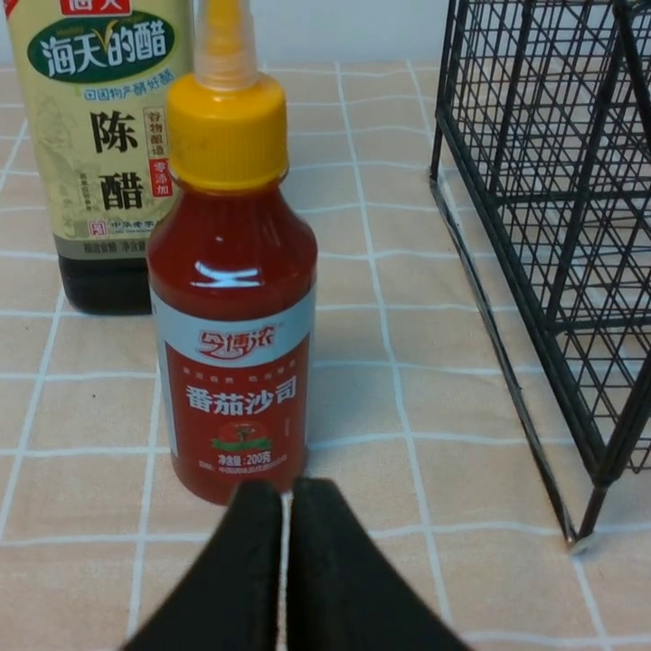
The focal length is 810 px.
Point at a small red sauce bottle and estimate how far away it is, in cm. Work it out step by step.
Position in the image: (231, 256)
Edge pixels: (147, 252), (316, 252)
Size in pixels = 316 - 147 = 169 px
Real size ≈ 4.6 cm
Distance from the camera = focal length · real size / size in pixels = 810 · 4.6 / 169 = 22.0 cm
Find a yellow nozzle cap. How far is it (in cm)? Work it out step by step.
Position in the image: (227, 100)
Edge pixels: (168, 95), (285, 95)
Size in pixels = 285 - 168 = 117 px
Real size ≈ 2.8 cm
Distance from the camera = focal length · real size / size in pixels = 810 · 2.8 / 117 = 19.4 cm
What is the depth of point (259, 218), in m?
0.21
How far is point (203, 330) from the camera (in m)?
0.22
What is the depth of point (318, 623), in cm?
8.0
